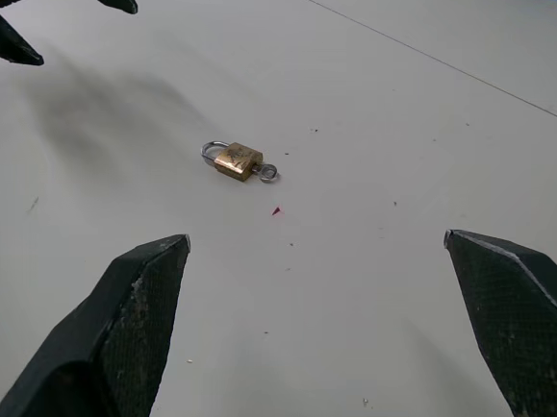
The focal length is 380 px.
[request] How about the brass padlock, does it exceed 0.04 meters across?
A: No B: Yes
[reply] A: No
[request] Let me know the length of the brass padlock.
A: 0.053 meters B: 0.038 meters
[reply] A: 0.053 meters
